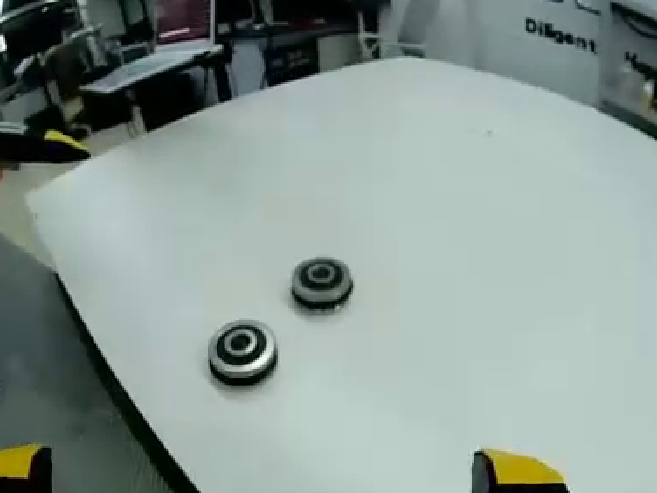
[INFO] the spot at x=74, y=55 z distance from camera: 2.818 metres
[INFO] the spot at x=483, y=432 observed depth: 0.181 metres
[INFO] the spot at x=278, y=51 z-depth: 2.059 metres
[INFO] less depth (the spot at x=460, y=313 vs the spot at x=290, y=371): the spot at x=290, y=371
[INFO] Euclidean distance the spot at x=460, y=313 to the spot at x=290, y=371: 0.127 metres
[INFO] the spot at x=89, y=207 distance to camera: 0.387 metres
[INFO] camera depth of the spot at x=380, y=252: 0.306 metres
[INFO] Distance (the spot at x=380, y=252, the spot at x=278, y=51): 2.160 metres
